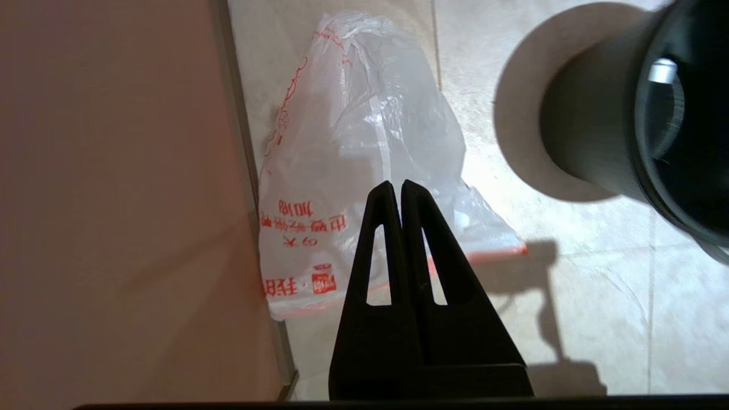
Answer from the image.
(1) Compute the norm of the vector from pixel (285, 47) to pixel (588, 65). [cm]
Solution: 41.1
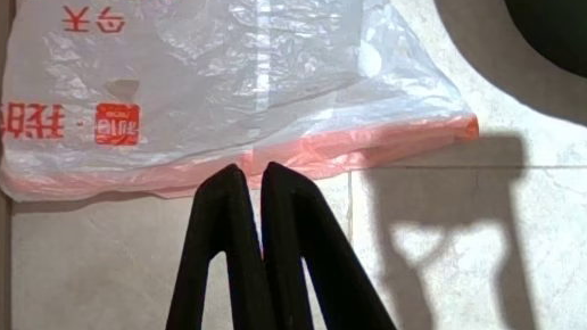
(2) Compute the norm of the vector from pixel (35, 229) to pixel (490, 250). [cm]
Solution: 40.6
